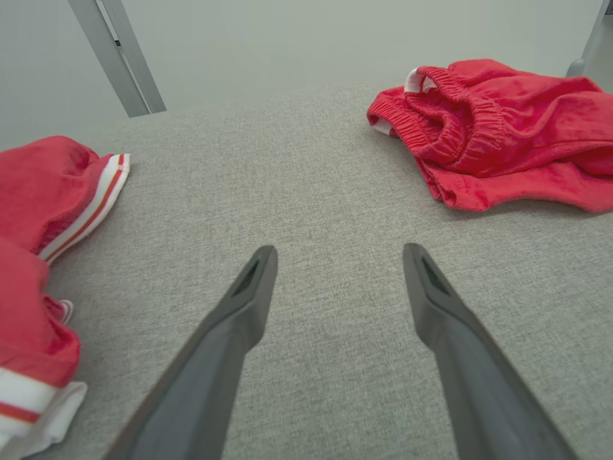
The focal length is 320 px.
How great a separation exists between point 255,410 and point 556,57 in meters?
0.97

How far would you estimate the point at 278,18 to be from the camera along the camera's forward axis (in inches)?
22.40

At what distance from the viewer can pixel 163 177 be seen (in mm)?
240

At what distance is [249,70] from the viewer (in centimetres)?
62.3

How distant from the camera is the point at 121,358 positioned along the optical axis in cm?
14.4

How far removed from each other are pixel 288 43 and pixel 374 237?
56.1cm

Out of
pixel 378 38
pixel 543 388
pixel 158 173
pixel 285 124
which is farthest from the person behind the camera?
pixel 378 38

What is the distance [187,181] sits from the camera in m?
0.23

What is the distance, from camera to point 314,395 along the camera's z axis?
0.13 meters

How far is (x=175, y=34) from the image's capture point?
562mm

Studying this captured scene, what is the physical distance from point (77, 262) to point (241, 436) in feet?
0.46

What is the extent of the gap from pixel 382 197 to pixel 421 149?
3.9cm

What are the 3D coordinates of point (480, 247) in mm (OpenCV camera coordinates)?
(95, 10, 166)

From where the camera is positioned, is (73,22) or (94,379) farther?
(73,22)

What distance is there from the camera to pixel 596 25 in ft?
2.16

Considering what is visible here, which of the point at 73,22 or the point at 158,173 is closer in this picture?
the point at 158,173

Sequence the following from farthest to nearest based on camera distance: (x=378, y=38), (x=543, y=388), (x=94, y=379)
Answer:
(x=378, y=38), (x=94, y=379), (x=543, y=388)

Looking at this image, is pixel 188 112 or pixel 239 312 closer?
pixel 239 312

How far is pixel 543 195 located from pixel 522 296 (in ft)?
0.22

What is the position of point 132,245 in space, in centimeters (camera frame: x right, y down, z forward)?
(-10.3, 0.9, 19.2)

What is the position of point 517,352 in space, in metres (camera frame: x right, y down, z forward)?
(0.090, 0.053, 0.127)

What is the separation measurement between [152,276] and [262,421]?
9.7cm

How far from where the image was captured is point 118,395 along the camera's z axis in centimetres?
13.4
